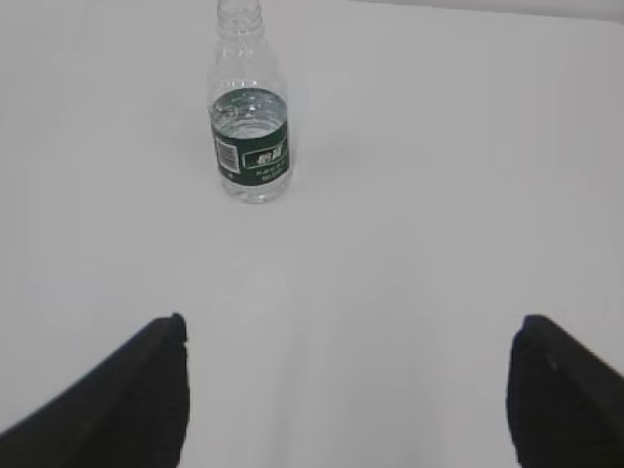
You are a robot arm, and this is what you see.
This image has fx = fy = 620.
how far away is the point at [550, 213] from the point at [527, 370]
[cm] Return JSON.

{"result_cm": 45.1}

Say which is more distant from the camera: the point at [527, 370] or the point at [374, 429]. Return JSON.

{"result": "point at [374, 429]"}

The point at [342, 282] is how far from the camera in cm? Return JSON.

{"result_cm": 48.2}

is the camera less than 90 cm away from the point at [305, 181]
Return JSON.

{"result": true}

What's the spatial distance between the point at [199, 362] and the point at [557, 343] in cm? Return JSON.

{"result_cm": 36.8}

Does the camera see the point at [199, 362] from a shorter distance than the point at [550, 213]? Return JSON.

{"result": true}

Tell me the distance from the viewpoint to the point at [557, 343]. [cm] Return JSON.

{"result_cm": 10.0}

